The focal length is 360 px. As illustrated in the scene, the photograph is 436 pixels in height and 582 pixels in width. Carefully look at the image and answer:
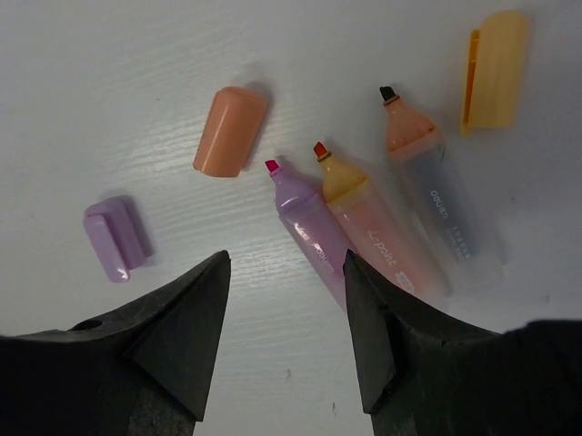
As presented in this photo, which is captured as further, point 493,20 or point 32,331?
point 32,331

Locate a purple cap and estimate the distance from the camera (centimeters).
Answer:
(119, 238), 19.6 centimeters

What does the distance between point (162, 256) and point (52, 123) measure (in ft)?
0.308

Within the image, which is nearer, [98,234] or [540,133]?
[540,133]

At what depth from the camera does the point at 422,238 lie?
17.1 cm

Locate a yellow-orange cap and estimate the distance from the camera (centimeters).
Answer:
(496, 68), 12.8 centimeters

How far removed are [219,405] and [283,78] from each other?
21.4 centimetres

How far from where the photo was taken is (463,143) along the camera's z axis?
15.5 cm

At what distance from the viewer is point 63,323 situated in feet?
0.809

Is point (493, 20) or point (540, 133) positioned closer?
point (493, 20)

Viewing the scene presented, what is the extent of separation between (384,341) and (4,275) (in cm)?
27.5

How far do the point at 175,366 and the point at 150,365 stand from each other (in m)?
0.016

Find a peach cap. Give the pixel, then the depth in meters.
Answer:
[232, 130], 0.156 meters

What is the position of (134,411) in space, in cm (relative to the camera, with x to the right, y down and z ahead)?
(-3.2, 3.8, 6.9)

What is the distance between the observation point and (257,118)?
162 millimetres

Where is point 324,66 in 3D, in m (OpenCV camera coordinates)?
(0.011, -0.065, 0.156)

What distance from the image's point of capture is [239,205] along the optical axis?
188 mm

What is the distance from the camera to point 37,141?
19.9 centimetres

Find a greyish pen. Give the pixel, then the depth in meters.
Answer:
[443,194], 0.152 meters

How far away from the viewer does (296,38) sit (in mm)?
154

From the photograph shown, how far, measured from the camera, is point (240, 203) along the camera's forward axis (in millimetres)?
187

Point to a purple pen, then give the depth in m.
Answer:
(309, 219), 0.169 m

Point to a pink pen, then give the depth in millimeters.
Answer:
(377, 238), 165 millimeters
